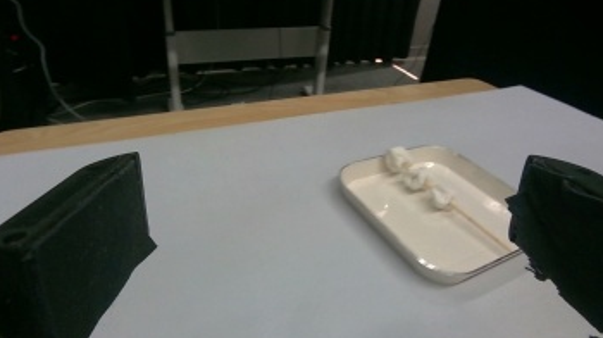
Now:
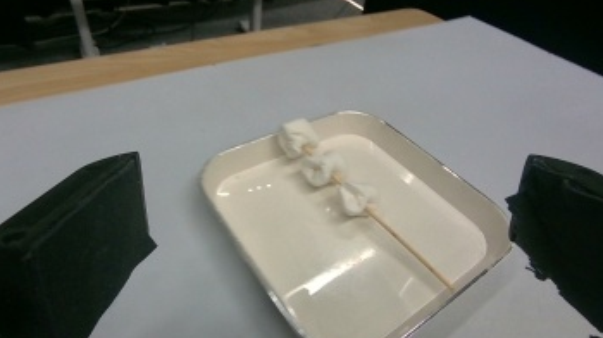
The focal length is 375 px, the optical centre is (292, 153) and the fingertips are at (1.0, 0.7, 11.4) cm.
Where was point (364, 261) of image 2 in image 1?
[449, 234]
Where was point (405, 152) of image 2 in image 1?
[474, 175]
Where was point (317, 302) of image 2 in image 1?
[423, 250]
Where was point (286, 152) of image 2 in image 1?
[390, 168]
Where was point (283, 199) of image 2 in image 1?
[390, 197]
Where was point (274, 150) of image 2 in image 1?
[381, 167]
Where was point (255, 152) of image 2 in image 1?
[369, 167]
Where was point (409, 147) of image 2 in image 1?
[476, 171]
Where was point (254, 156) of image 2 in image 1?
[368, 169]
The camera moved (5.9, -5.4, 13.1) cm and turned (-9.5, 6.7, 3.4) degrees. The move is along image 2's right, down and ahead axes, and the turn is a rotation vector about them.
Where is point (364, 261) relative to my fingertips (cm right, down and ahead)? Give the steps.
Same point in image 1: (449, 234)
Lens distortion: small
Without the rotation = (449, 234) rotated by (9.5, -6.7, -3.4) degrees = (400, 161)
Disparity in y = 161 - 261 = -100 px
Pixels from centre = 161 - 153 = 8 px
Depth = (focal length × move down - pixels from centre × move ahead) / disparity = (375 × (-5.4) - 8 × 13.1) / (-100) = (-2025 - 104.8) / (-100) = -2129.8 / (-100) = 21.3 cm
Right of the camera = (x - centre x) × depth / focal length = (364 - 292) × 21.3 / 375 = 4.1 cm
Down from the camera = (y - centre y) × depth / focal length = (261 - 153) × 21.3 / 375 = 6.1 cm
From the fingertips = (right, down, depth) - fingertips = (4.1, 6.1, 21.3) - (1.0, 0.7, 11.4) = (3.1, 5.4, 9.9) cm
Would the fingertips close on that exact spot? no
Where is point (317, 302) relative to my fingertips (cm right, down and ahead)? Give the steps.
Same point in image 1: (423, 250)
Lens distortion: small
Without the rotation = (423, 250) rotated by (9.5, -6.7, -3.4) degrees = (376, 178)
Disparity in y = 178 - 302 = -124 px
Pixels from centre = 178 - 153 = 25 px
Depth = (focal length × move down - pixels from centre × move ahead) / disparity = (375 × (-5.4) - 25 × 13.1) / (-124) = (-2025 - 327.5) / (-124) = -2352.5 / (-124) = 19.0 cm
Right of the camera = (x - centre x) × depth / focal length = (317 - 292) × 19.0 / 375 = 1.3 cm
Down from the camera = (y - centre y) × depth / focal length = (302 - 153) × 19.0 / 375 = 7.5 cm
From the fingertips = (right, down, depth) - fingertips = (1.3, 7.5, 19.0) - (1.0, 0.7, 11.4) = (0.3, 6.8, 7.6) cm
Would the fingertips close on that exact spot? no
